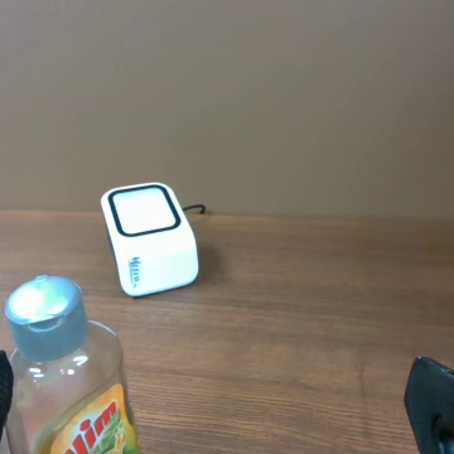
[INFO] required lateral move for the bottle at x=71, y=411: left
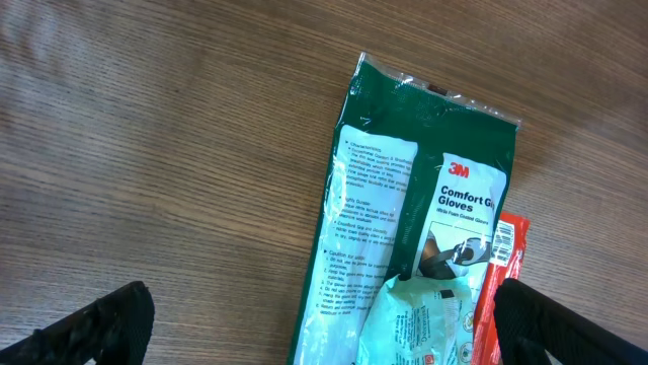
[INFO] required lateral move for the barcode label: right
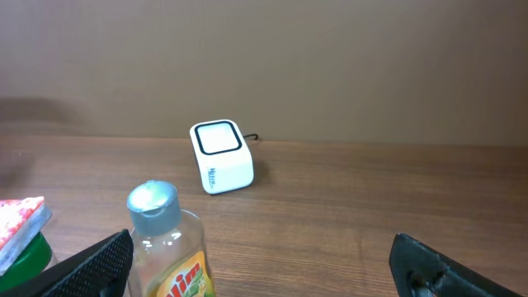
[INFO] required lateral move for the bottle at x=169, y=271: left
